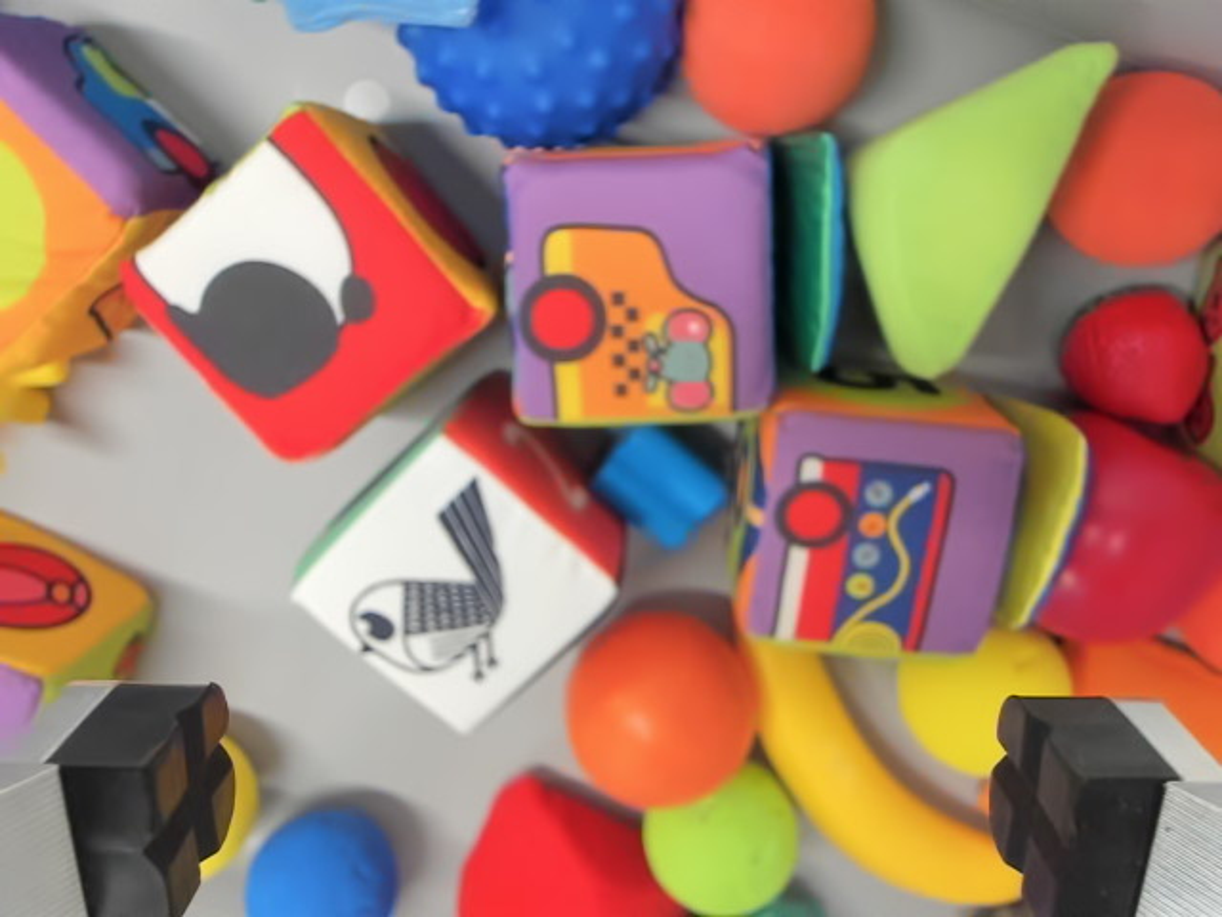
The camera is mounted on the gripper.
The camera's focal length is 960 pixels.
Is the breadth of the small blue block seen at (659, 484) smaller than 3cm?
No.
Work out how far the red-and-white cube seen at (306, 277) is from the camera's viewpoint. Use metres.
0.279
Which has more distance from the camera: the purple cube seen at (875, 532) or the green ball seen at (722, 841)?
green ball
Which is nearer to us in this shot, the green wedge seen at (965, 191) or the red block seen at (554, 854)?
green wedge
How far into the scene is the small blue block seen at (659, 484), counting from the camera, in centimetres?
34.7
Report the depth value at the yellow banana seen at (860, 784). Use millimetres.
379
